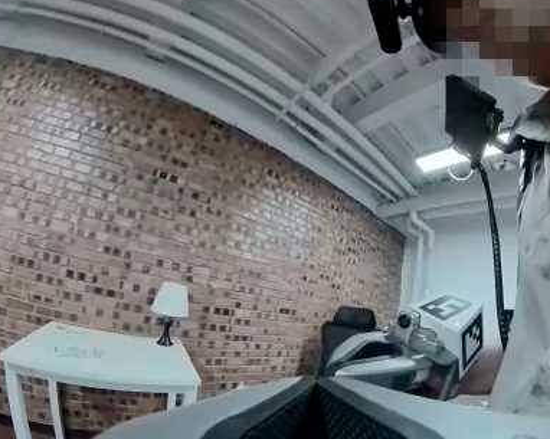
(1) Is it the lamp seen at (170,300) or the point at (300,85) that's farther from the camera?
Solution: Looks like the point at (300,85).
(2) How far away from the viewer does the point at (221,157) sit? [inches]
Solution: I'd say 63.2 in.
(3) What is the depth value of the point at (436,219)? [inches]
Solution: Approximately 92.3 in.
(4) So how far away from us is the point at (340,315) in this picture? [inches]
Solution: Maybe 59.7 in.
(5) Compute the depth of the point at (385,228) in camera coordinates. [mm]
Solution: Around 2559 mm.
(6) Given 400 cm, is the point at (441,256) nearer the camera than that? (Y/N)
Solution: Y
